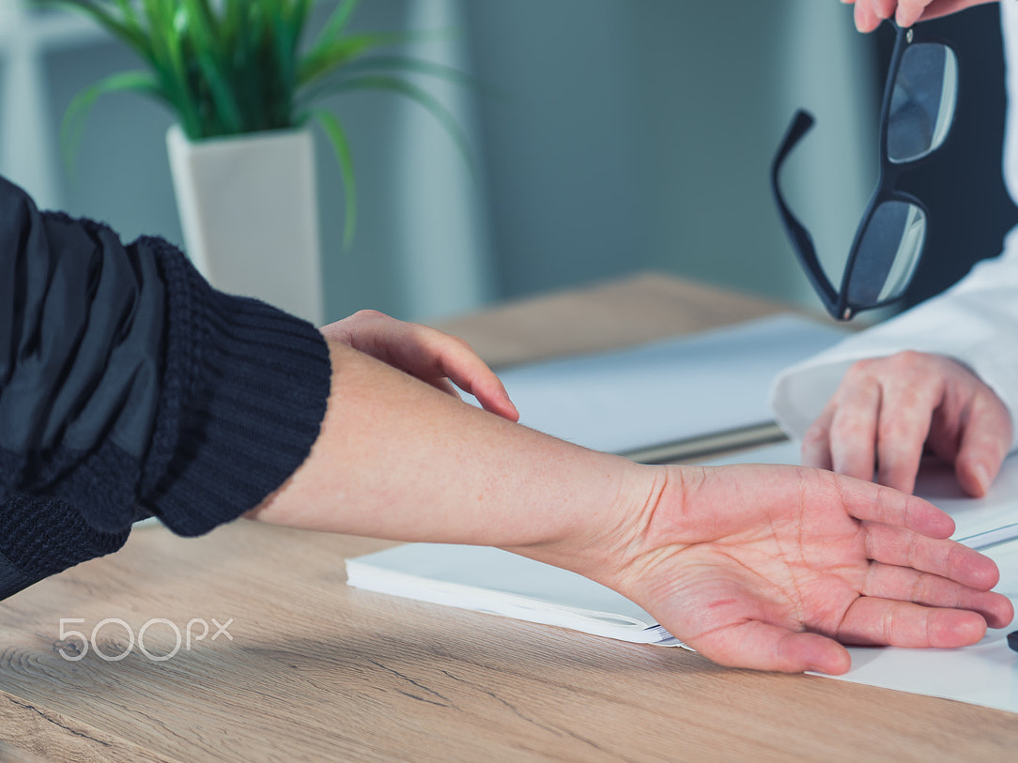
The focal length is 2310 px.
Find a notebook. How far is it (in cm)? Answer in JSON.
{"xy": [610, 613], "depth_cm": 95.0}
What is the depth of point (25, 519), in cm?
95.5
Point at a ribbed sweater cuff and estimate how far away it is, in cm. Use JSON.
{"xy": [230, 402], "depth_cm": 87.8}
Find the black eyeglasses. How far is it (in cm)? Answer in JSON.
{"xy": [899, 156], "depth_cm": 112.1}
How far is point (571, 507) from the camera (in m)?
0.921
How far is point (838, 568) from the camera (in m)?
0.938
